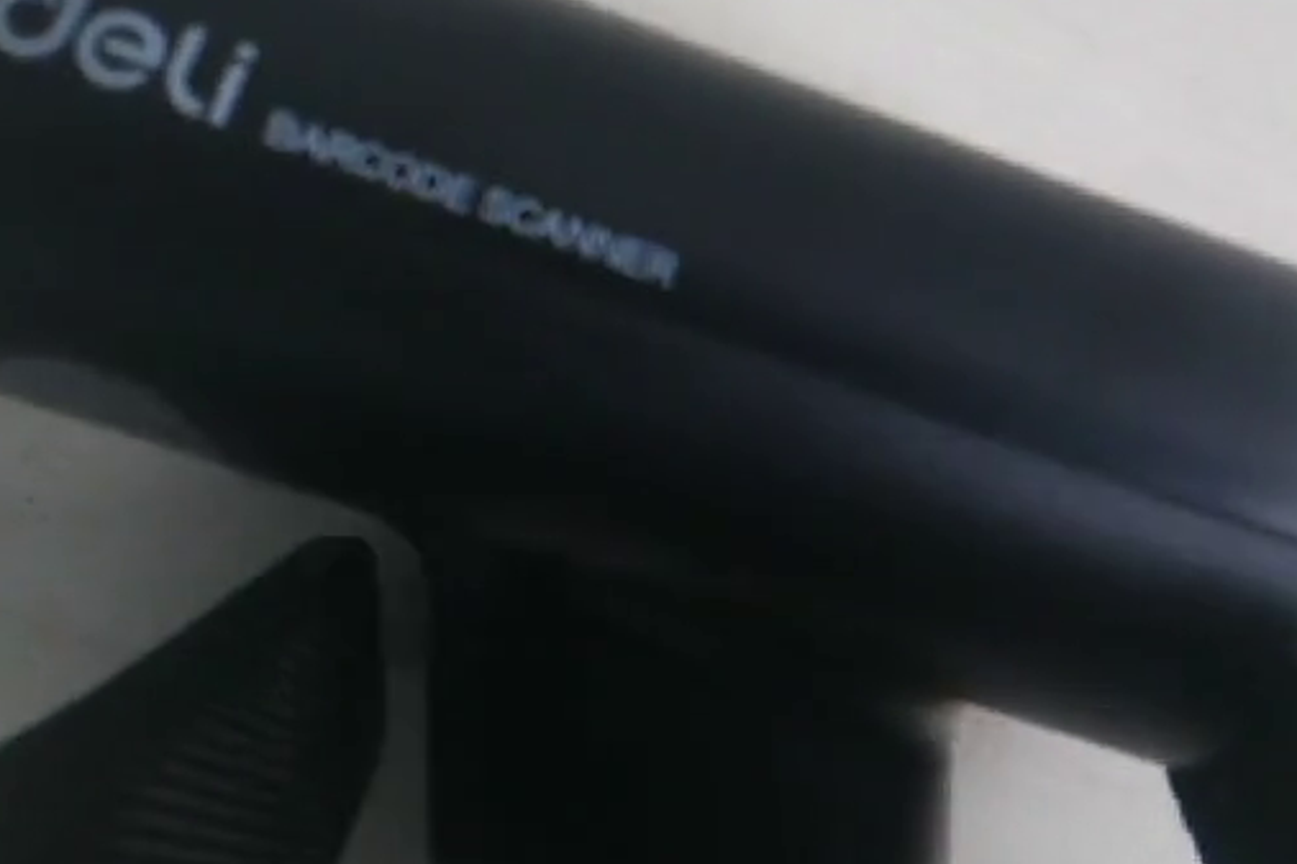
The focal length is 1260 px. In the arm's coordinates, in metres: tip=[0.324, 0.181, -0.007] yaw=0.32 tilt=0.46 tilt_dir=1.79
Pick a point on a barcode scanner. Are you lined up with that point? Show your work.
Barcode scanner: pixel (785, 426)
Spot straight below the gripper: (762, 617)
Error right in the picture ~ -0.001 m
Error up in the picture ~ 0.018 m
Picture right, in the arm's axes = (cos(yaw), sin(yaw)) = (cos(0.32), sin(0.32)) = (0.949, 0.315)
Picture up, in the arm's axes = (-sin(yaw), cos(yaw)) = (-0.315, 0.949)
Move = error right * picture right + error up * picture up = -0.001 * (0.949, 0.315) + 0.018 * (-0.315, 0.949) = (-0.007, 0.017) m
New position = tip + move = (0.324, 0.181) + (-0.007, 0.017) = (0.317, 0.198) m
Length of the move = sqrt((-0.007)**2 + 0.017**2) = 0.018 m
Lined up (within 0.02 m)? 0.018 < 0.02, so yes
